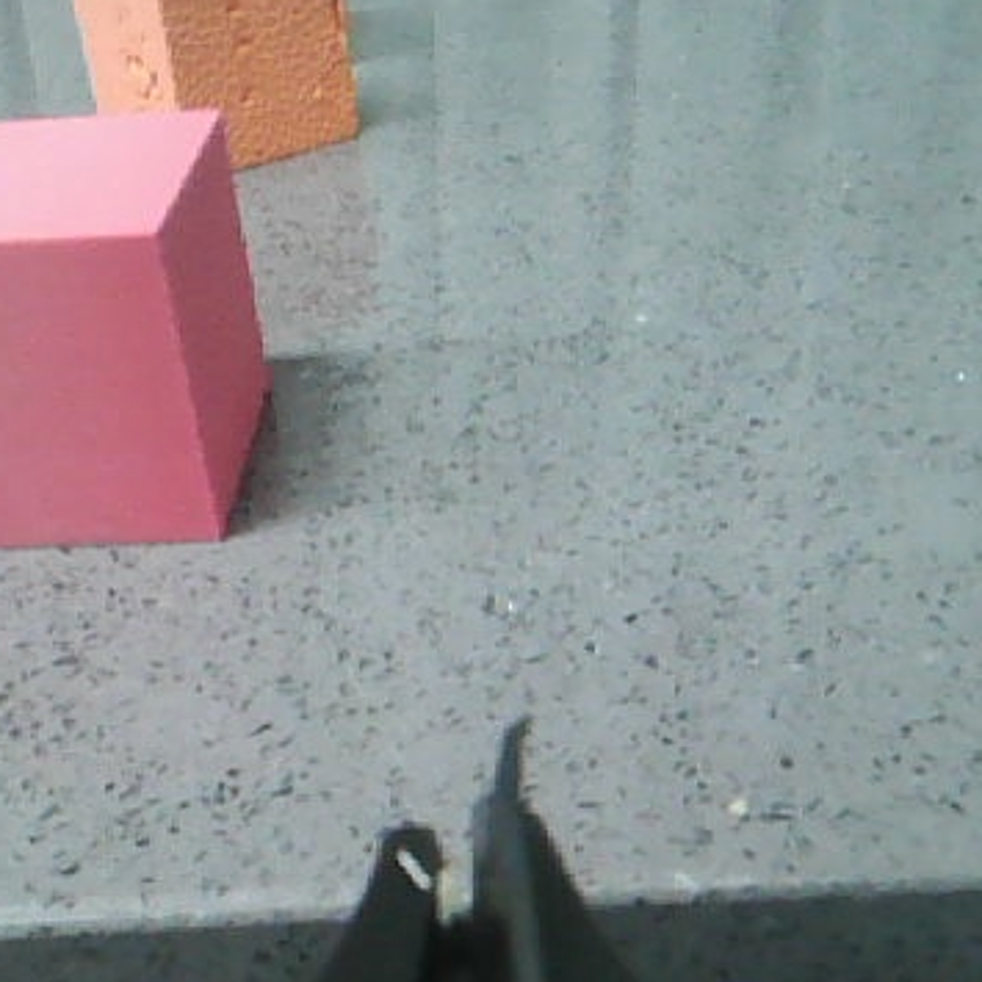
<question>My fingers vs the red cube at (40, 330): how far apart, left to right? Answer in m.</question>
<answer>Maybe 0.071 m left.</answer>
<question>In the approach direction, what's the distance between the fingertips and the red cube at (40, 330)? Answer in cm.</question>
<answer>Roughly 12.7 cm ahead of the tips.</answer>
